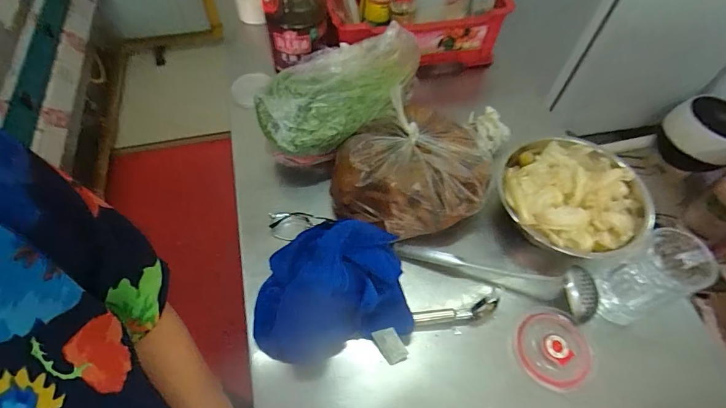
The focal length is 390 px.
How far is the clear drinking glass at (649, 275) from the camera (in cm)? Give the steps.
Opposite edges: (596, 312), (715, 258)
True size ≈ 16.6 cm
Apparent size = √((715 − 596)² + (312 − 258)²) = 131 px
Depth = focal length × true size ÷ apparent size = 390 × 16.6 ÷ 131 = 49.4 cm
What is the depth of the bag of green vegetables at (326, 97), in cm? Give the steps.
Opposite edges: (263, 134), (419, 51)
True size ≈ 28.1 cm
Apparent size = √((419 − 263)² + (134 − 51)²) = 177 px
Depth = focal length × true size ÷ apparent size = 390 × 28.1 ÷ 177 = 61.9 cm
